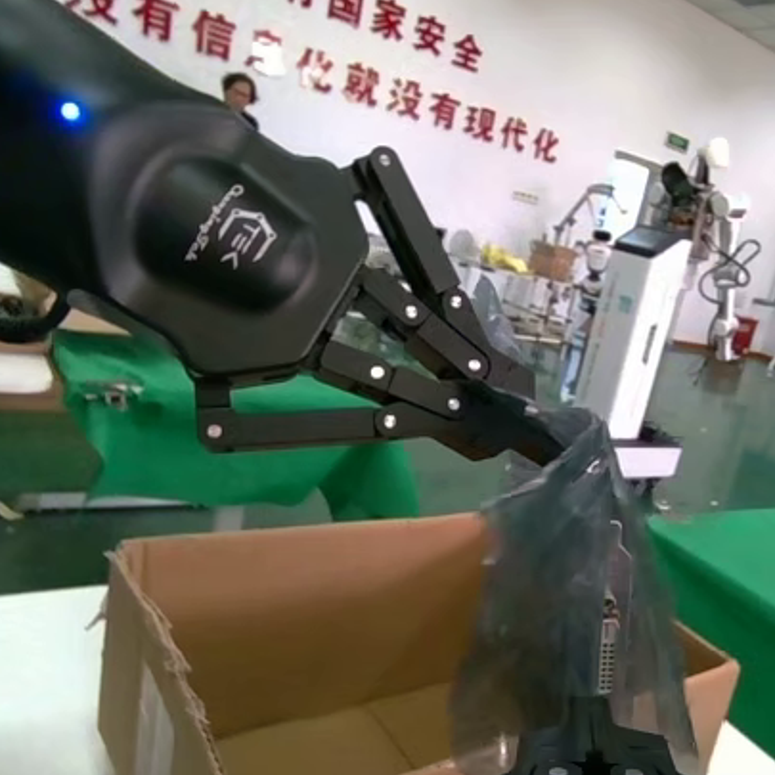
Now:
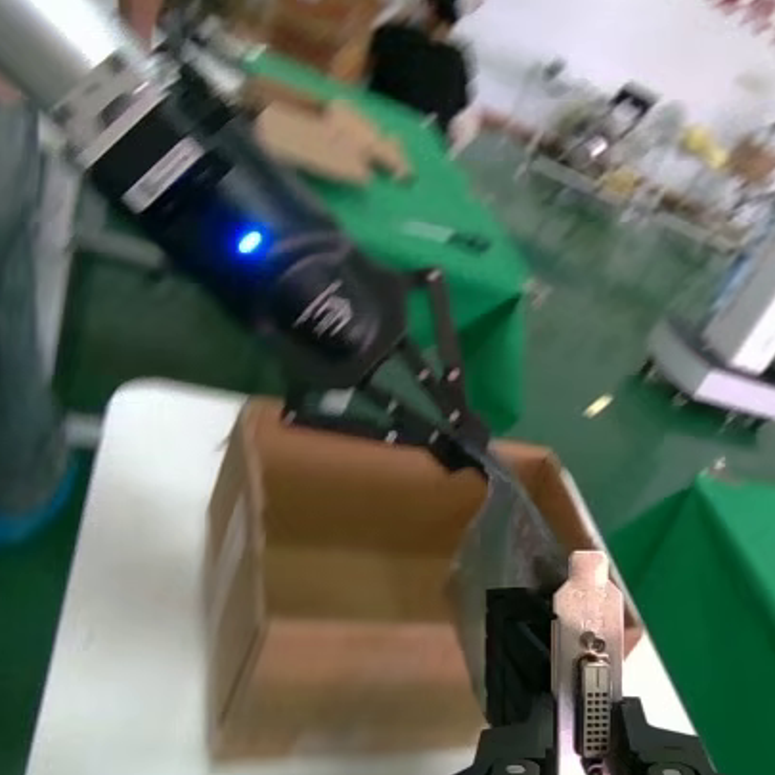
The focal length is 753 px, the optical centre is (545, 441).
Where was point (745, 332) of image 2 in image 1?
[610, 401]
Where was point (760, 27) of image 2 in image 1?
[518, 147]
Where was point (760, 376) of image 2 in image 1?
[637, 440]
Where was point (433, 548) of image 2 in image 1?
[416, 675]
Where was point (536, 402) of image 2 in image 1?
hidden
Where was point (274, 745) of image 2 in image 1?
out of view
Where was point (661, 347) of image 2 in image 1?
hidden
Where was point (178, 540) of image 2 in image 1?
out of view
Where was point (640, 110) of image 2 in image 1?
hidden
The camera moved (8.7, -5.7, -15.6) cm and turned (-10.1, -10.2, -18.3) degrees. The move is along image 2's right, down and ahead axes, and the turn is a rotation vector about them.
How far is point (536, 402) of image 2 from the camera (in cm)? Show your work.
Same point in image 1: hidden, so can't triangulate
Depth ≈ 287.1 cm
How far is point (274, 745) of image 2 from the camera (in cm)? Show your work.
Same point in image 1: out of view, so can't triangulate
Depth ≈ 54.9 cm
